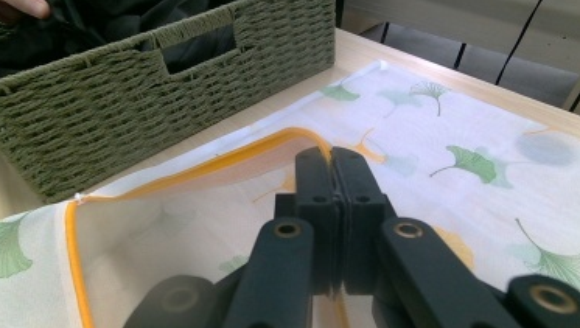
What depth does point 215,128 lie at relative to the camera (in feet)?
1.269

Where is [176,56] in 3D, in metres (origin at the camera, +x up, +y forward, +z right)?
(0.109, 0.343, -0.115)

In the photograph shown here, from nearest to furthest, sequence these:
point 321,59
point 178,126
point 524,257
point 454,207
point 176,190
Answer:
point 524,257
point 454,207
point 176,190
point 178,126
point 321,59

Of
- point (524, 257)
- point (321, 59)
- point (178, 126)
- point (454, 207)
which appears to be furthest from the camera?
point (321, 59)

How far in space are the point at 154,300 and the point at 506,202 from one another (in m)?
0.309

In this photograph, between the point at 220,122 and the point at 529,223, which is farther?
the point at 220,122

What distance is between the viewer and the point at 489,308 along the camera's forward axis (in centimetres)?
4.9

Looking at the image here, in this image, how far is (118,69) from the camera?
0.966 ft

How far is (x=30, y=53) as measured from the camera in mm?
351

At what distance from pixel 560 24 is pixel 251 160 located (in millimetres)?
1298

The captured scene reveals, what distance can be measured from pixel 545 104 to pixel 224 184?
0.365 meters

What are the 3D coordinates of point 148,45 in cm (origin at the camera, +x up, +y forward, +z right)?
(10.6, 30.0, -12.6)

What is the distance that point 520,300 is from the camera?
5.3 centimetres

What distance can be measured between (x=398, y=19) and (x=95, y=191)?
4.862 ft

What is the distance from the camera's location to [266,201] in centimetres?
30.1

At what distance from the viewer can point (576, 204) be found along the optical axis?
277 mm

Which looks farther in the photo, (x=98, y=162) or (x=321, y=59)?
(x=321, y=59)

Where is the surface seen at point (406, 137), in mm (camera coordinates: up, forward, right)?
(28, 352, 123)

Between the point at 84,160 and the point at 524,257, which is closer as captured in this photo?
the point at 524,257

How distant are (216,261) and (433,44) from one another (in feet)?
6.022

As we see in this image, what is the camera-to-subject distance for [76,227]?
291 millimetres

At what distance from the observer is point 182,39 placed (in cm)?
31.6

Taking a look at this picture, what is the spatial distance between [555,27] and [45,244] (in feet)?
4.837
